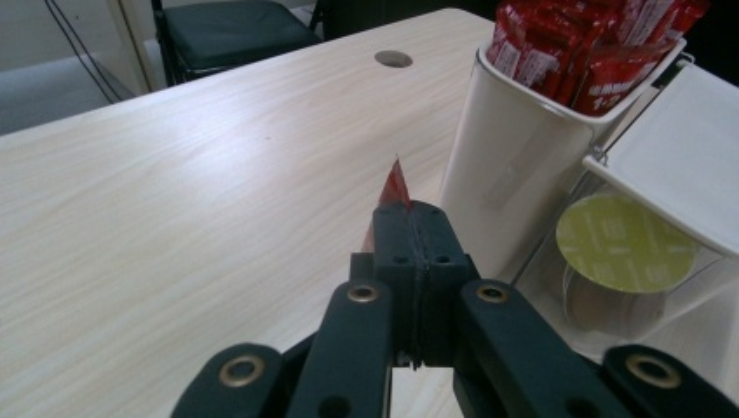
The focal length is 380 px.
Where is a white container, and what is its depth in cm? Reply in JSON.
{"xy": [525, 140], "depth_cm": 17.6}
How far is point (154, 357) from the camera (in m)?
0.202
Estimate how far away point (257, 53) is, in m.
0.980
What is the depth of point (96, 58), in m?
1.247
